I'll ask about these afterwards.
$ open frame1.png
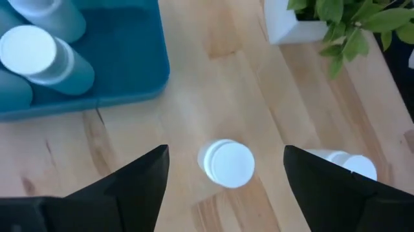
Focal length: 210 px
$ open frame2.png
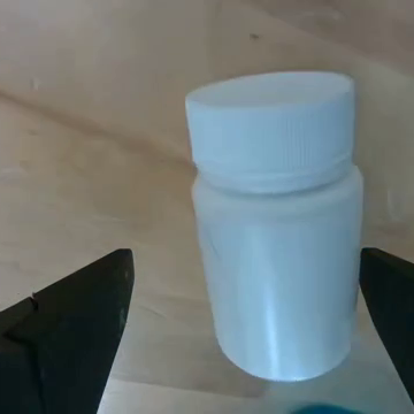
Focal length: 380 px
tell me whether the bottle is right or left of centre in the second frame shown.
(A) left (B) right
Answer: B
